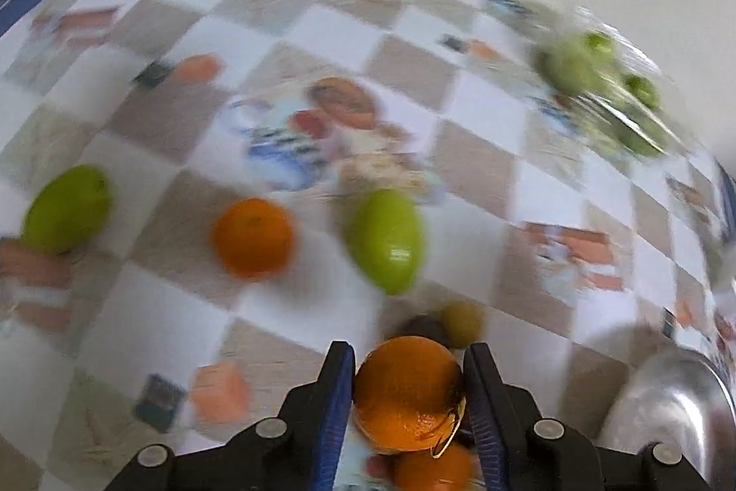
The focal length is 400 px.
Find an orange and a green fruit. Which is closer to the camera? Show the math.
Orange: at (253, 239), depth ≈ 16.8 cm
Green fruit: at (384, 233), depth ≈ 19.2 cm
Comparison: 16.8 < 19.2
Answer: orange
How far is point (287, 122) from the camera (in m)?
0.231
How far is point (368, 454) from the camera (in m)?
0.180
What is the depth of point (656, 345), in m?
0.277
